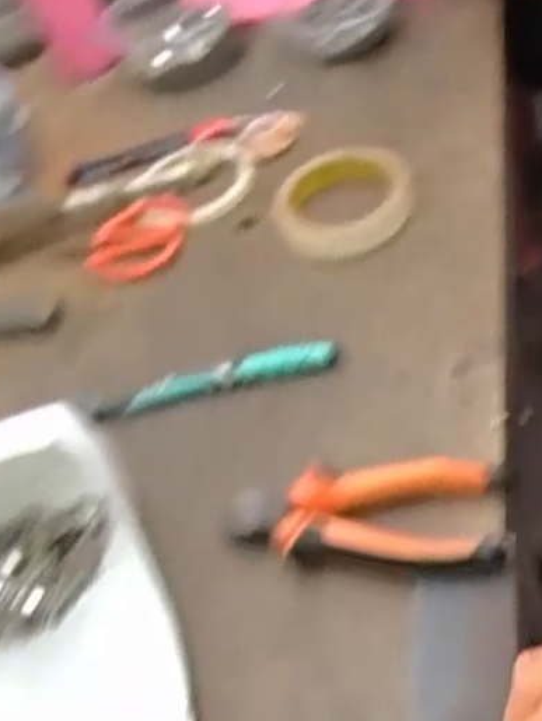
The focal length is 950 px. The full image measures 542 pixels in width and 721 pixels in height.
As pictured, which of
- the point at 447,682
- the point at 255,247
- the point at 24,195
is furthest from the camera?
the point at 24,195

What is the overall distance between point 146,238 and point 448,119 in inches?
11.93

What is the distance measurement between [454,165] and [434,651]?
379 millimetres

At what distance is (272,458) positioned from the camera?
584mm

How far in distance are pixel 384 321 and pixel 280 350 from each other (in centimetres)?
6.6

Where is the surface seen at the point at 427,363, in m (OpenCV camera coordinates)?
(0.095, 0.001, 0.576)

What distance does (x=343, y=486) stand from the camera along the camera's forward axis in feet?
1.662

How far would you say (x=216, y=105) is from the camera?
854mm

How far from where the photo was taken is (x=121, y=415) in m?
0.608

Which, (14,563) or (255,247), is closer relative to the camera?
(14,563)

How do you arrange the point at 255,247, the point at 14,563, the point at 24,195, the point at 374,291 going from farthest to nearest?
the point at 24,195
the point at 255,247
the point at 374,291
the point at 14,563

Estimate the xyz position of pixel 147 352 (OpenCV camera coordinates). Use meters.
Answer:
(-0.080, -0.008, 0.651)

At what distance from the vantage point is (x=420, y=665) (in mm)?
456

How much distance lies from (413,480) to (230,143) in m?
0.372

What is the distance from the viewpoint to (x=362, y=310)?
597mm

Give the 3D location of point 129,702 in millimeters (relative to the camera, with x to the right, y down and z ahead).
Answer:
(-62, 152, 477)

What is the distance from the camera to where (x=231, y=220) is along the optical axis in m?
0.720

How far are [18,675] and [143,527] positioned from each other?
89mm

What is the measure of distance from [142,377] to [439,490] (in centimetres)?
23.2

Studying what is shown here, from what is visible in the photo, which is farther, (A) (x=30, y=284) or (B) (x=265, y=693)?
(A) (x=30, y=284)

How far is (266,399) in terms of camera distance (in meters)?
0.597

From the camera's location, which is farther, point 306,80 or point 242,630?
point 306,80

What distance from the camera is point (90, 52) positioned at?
0.940 meters
